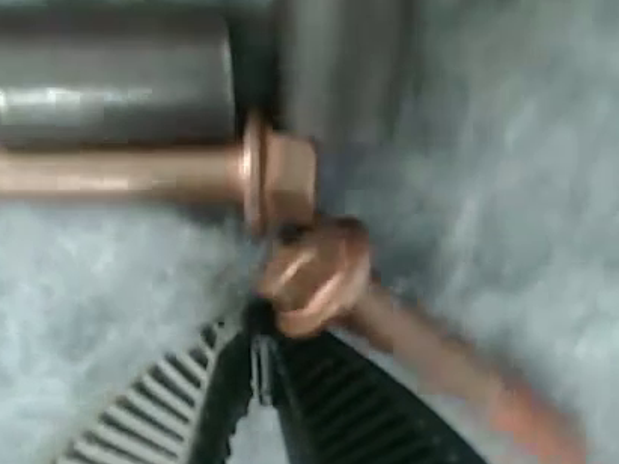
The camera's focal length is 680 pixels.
(1) I'm wondering how far the spot at pixel column 532, row 219 is from the bolt at column 442, row 366. (in cm) Reply in plain English.
Solution: I'd say 3.0 centimetres.
(2) The spot at pixel column 532, row 219 farther than the spot at pixel column 41, row 70 by? (in cm) Reply in plain English.
Solution: Roughly 2.1 centimetres farther from the camera.
(3) Please compute the straight-line distance between the spot at pixel column 41, row 70 and the spot at pixel column 398, row 136. (in cm) Reply in plain English.
Solution: That's roughly 5.4 centimetres.
(4) What's the depth of the bolt at column 442, row 366 in this frame? (in cm) Reply in plain English.
Solution: 11.6 centimetres.
(5) How far back from the lens is the spot at pixel column 598, row 280? (in cm) Reply in plain English.
Solution: Estimated at 11.9 centimetres.
(6) Estimate depth: the spot at pixel column 386, row 154. (in cm) Reply in plain English.
Solution: Roughly 11.1 centimetres from the viewpoint.
(7) From where this photo was taken, how far away is the spot at pixel column 600, row 268? (in cm) Reply in plain English.
Solution: The spot at pixel column 600, row 268 sits about 11.8 centimetres away.
